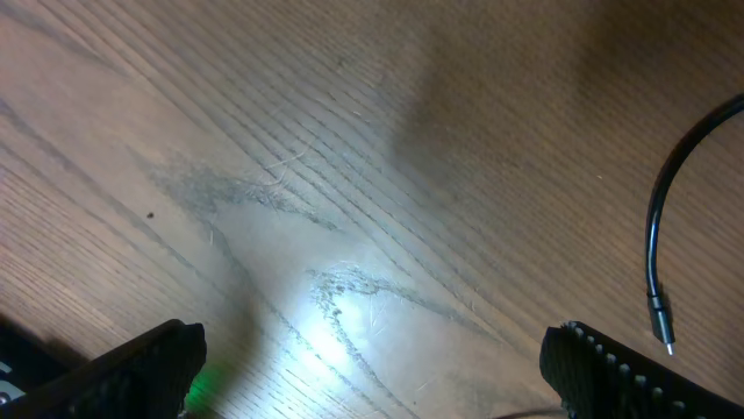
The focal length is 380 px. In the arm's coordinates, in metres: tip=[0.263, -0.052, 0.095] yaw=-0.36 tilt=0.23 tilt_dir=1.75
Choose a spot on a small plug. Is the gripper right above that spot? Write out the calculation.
Small plug: at (659, 312)
Going straight down, the gripper lands at: (396, 221)
Error right in the picture ≈ 0.135 m
Error up in the picture ≈ -0.040 m
Picture right, in the arm's axes = (cos(yaw), sin(yaw)) = (cos(-0.36), sin(-0.36)) = (0.936, -0.352)
Picture up, in the arm's axes = (-sin(yaw), cos(yaw)) = (0.352, 0.936)
Move = error right * picture right + error up * picture up = 0.135 * (0.936, -0.352) + (-0.040) * (0.352, 0.936) = (0.112, -0.085) m
Goal = tip + move = (0.263, -0.052) + (0.112, -0.085) = (0.375, -0.137) m
Distance to move = sqrt(0.112^2 + (-0.085)^2) = 0.141 m
Lined up (within 0.02 m)? 0.141 >= 0.02, so no
